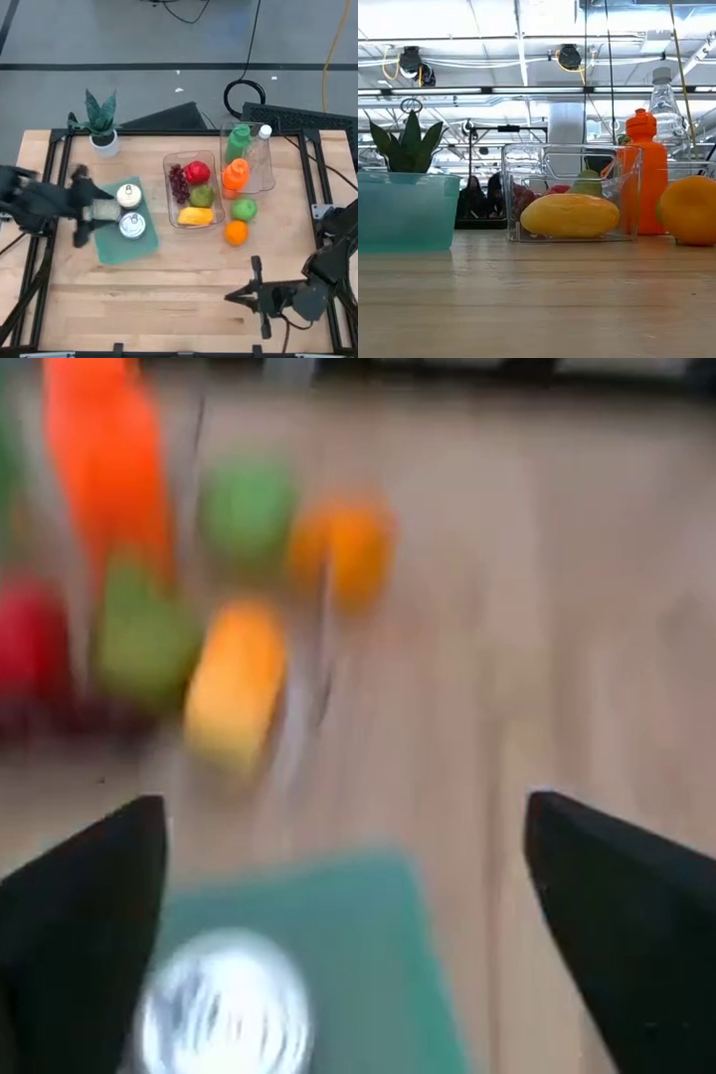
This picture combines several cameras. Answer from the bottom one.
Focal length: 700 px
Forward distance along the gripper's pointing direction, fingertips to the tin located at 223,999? 0.167 m
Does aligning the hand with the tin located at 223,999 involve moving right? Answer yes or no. no
